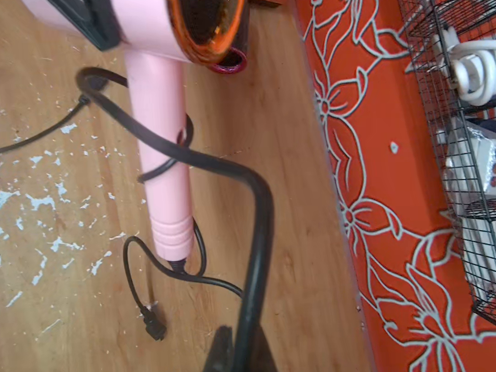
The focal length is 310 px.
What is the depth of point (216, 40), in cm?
17.3
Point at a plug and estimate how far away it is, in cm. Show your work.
Position in the image: (155, 328)
Edge pixels: (143, 312), (163, 338)
Size in pixels = sqrt((163 - 143)^2 + (338 - 312)^2) = 33 px
Physical size ≈ 4.5 cm
Distance from the camera = focal length * physical size / size in pixels = 310 * 4.5 / 33 = 42.3 cm
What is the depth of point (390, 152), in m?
0.581
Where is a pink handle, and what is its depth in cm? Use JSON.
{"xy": [153, 72], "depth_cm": 18.0}
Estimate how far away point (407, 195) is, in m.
0.564
